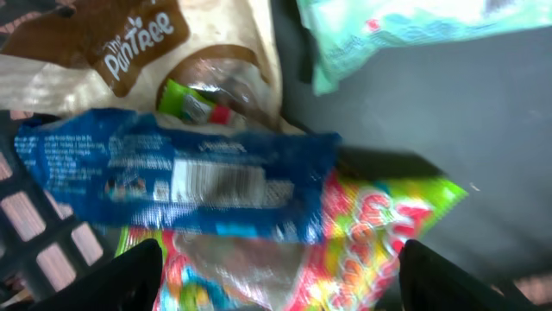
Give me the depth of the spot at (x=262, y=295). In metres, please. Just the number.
0.142
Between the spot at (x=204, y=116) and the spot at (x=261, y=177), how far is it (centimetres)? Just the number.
4.8
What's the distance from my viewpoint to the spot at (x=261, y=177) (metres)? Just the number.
0.124
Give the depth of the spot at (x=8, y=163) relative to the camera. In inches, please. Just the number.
6.2
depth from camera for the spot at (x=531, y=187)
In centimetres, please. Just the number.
18.3
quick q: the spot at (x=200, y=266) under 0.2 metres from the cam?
Yes
